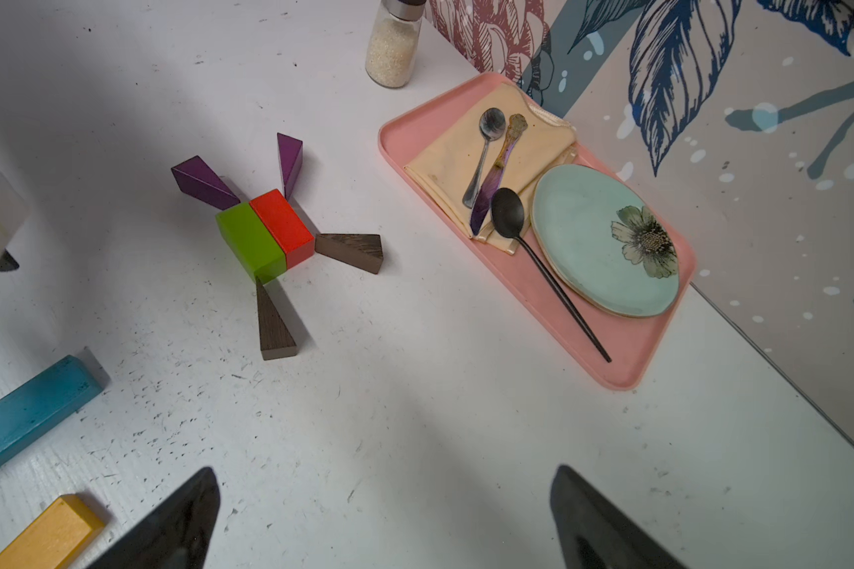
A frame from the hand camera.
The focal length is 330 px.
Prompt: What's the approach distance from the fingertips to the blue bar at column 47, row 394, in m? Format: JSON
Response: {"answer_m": 0.103}

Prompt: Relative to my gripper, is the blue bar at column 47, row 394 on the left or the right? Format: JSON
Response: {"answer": "left"}

